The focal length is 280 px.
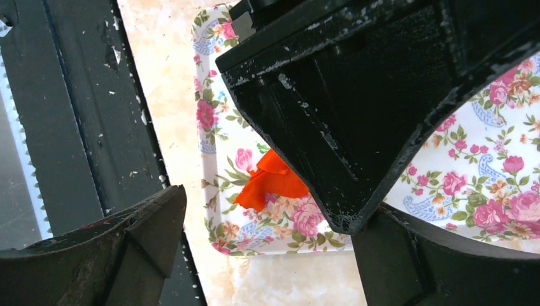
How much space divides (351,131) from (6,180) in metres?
0.326

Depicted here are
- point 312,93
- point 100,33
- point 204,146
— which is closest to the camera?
point 312,93

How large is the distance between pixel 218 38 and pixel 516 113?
0.261 metres

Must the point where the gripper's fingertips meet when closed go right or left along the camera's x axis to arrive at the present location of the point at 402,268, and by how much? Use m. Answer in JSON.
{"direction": "right", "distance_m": 0.045}

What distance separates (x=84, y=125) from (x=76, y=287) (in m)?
0.237

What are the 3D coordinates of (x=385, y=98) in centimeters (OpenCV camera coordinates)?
(3.1, -1.5, 7.3)

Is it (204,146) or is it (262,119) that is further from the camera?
(204,146)

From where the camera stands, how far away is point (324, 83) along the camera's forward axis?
0.082 metres

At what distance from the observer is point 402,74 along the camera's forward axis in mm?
65

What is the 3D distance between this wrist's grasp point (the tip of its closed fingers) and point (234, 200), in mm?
100

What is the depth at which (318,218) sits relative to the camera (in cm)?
23.7

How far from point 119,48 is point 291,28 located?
251mm

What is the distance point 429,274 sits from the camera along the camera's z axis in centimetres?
7.1

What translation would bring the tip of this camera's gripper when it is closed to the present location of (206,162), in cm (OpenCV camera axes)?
(-5.0, -1.4, 8.6)

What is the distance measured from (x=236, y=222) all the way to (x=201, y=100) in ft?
0.361

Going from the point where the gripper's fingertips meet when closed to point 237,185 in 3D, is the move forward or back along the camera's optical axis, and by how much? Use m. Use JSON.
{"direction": "forward", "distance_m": 0.094}

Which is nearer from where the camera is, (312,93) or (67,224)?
(312,93)

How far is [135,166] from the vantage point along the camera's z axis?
25.2 cm

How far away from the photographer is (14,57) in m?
0.259

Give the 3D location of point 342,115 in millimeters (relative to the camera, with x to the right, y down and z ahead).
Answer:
(22, -12, 85)

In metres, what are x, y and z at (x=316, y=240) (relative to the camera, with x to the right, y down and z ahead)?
(0.039, 0.072, 0.232)

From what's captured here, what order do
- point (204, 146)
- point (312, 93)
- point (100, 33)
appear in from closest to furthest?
point (312, 93), point (204, 146), point (100, 33)

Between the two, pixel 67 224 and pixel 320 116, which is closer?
pixel 320 116

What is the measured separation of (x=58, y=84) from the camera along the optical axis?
0.837 feet

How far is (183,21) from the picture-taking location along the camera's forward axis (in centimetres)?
25.2

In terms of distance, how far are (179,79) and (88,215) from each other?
0.150 meters

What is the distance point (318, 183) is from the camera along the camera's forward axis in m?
0.110
